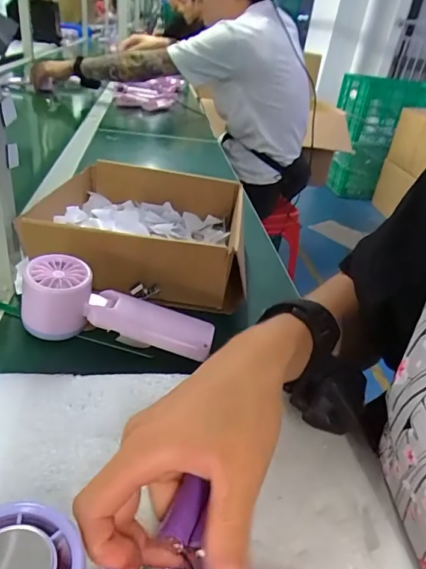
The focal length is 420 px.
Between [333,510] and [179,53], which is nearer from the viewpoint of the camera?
[333,510]

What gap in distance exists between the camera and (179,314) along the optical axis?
37.8cm

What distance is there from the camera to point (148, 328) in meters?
0.354

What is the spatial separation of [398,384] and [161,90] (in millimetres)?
1502

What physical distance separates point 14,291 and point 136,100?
107.5cm

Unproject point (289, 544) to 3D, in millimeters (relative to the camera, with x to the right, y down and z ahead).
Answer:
(43, 146, 241)

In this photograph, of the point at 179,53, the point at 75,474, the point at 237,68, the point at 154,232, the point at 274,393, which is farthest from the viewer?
the point at 237,68

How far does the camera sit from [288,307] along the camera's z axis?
0.294 m

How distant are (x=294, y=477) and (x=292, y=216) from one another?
4.142 ft

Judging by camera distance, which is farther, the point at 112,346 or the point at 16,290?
the point at 16,290

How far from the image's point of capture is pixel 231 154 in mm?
1372

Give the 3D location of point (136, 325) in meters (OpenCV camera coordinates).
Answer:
(-0.064, 0.034, 0.353)

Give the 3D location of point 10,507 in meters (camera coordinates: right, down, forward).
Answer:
(-0.088, 0.096, 0.183)

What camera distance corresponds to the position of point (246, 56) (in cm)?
117.1

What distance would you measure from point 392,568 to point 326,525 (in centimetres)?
3.8

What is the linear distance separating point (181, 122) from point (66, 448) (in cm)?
127.9

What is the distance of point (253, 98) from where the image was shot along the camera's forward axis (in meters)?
1.219

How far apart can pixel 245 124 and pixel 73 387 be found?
117.3 cm

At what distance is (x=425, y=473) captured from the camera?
218 millimetres

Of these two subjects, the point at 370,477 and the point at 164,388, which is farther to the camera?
the point at 164,388

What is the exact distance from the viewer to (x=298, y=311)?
293 mm

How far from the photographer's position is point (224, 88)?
1254 millimetres

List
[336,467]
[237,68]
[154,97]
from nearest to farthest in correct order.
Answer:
[336,467] < [237,68] < [154,97]
